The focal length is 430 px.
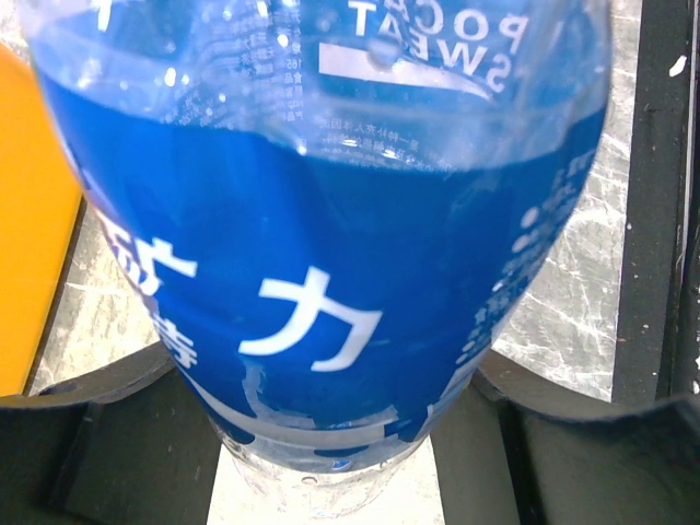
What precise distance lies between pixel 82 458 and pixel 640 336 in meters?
0.276

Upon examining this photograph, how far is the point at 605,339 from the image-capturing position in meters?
0.234

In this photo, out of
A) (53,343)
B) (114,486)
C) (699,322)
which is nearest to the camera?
(114,486)

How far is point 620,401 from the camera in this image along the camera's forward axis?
23.3 cm

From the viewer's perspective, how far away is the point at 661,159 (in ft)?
0.828

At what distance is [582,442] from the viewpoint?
0.047 m

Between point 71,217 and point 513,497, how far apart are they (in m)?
0.380

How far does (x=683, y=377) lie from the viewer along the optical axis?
0.222 meters

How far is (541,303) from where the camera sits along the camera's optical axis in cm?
24.7

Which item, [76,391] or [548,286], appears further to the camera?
[548,286]

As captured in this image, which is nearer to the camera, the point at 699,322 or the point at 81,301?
the point at 699,322

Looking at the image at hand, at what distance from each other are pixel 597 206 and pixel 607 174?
21 millimetres

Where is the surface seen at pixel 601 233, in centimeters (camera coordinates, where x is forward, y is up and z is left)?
(24.8, 1.8, -14.7)

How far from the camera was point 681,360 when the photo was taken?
225 millimetres

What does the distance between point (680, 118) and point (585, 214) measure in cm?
8.3

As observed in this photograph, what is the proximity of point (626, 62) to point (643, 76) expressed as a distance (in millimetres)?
14

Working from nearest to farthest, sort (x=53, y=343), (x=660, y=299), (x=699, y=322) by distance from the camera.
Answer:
(x=699, y=322), (x=660, y=299), (x=53, y=343)

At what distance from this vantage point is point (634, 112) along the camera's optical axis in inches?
10.36

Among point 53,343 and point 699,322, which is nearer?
point 699,322

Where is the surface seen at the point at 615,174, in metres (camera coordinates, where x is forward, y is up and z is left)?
(0.253, 0.054, -0.159)

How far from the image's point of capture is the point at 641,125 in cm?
26.0

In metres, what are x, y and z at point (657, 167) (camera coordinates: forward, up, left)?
(0.252, 0.058, -0.184)

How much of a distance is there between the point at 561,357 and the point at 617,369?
0.034 meters
